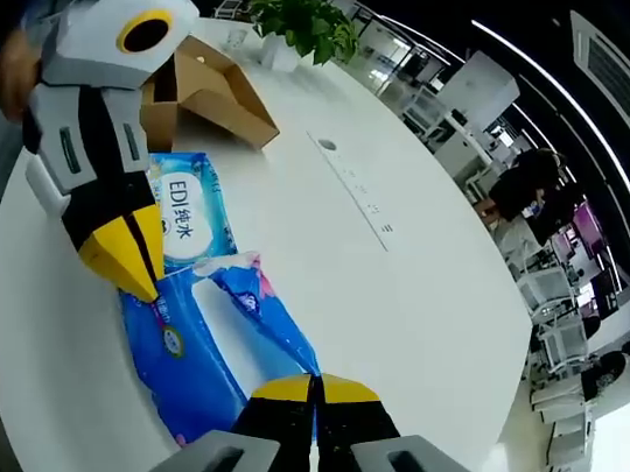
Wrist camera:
Q1. Which sits further from the lens, the point at (214, 314) or the point at (197, 150)?
A1. the point at (197, 150)

Q2. Is the point at (495, 173) nearer to the camera than the point at (131, 211), or the other way round?
A2. the point at (131, 211)

Q3. Answer this for the image: the point at (467, 140) closer to the camera than the point at (140, 293)?
A3. no

Q4. Tell me the distance from the camera to the point at (384, 171). Use millimetres.
A4. 535 mm

